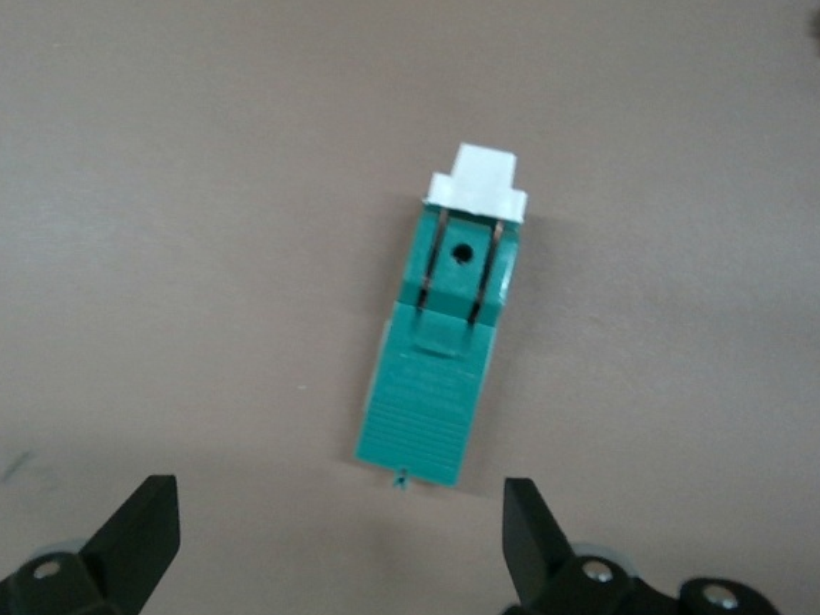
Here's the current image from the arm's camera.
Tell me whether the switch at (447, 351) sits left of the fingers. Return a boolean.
false

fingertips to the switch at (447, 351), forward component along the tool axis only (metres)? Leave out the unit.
0.066

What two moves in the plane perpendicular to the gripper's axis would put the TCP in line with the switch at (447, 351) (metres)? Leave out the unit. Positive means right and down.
0.040, -0.036

